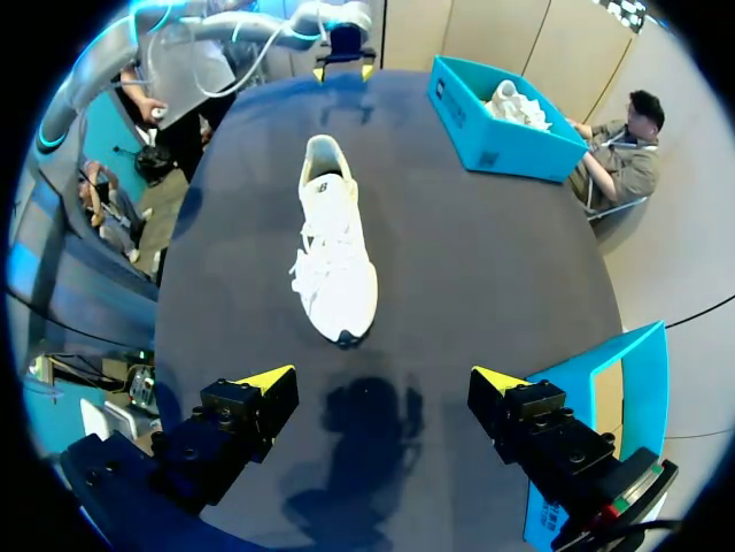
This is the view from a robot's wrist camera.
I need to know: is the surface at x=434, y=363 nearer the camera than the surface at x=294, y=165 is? Yep
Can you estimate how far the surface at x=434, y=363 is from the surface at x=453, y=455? ~14.6 cm
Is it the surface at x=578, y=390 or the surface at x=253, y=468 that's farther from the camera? I'd go with the surface at x=578, y=390.
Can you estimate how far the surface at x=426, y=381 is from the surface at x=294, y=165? Around 46.2 cm, point to point.
